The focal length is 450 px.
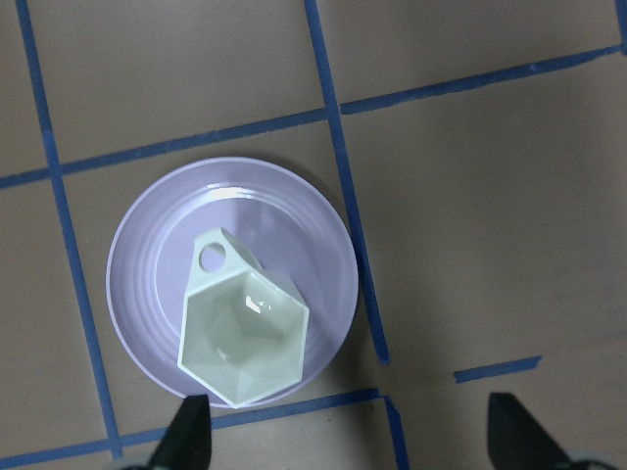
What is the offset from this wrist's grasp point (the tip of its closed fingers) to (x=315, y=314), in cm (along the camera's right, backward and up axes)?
(-1.3, -21.9, -0.9)

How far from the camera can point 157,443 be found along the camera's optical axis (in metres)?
0.391

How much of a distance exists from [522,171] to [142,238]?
1.047 ft

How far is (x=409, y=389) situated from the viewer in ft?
1.255

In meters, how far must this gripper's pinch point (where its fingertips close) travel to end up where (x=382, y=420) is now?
0.248

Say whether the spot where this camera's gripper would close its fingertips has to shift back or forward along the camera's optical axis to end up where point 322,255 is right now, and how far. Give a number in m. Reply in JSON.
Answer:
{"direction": "forward", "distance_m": 0.214}

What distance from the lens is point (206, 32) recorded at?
1.240ft

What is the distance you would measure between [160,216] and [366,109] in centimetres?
19.3

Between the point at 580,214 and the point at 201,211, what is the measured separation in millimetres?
315

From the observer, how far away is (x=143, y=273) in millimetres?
378

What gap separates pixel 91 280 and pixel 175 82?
7.20 inches

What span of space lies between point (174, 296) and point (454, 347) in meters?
0.239

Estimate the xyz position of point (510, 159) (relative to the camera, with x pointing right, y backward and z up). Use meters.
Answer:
(0.160, -0.375, 0.062)

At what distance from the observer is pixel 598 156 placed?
373mm

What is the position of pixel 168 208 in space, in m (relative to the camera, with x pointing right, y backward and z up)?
(-0.123, -0.373, 0.022)

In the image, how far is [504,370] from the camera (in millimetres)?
380

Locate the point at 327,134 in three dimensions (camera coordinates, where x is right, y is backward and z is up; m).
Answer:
(0.008, -0.378, 0.083)

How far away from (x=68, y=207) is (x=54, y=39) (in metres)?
0.142

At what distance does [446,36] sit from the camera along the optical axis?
0.373 metres

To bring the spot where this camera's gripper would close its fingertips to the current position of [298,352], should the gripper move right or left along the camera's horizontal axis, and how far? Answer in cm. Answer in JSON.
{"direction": "left", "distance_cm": 2.4}

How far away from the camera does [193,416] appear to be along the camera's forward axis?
129 millimetres

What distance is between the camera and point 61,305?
389 millimetres
